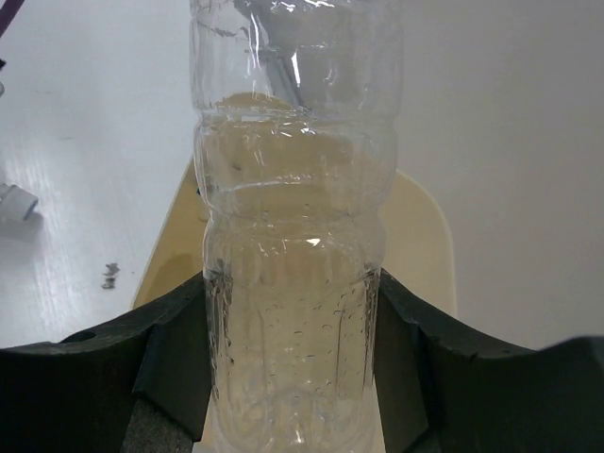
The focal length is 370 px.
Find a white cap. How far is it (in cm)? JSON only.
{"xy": [17, 203], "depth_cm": 37.3}
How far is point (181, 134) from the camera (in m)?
0.505
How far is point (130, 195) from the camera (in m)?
0.441
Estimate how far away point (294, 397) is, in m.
0.127
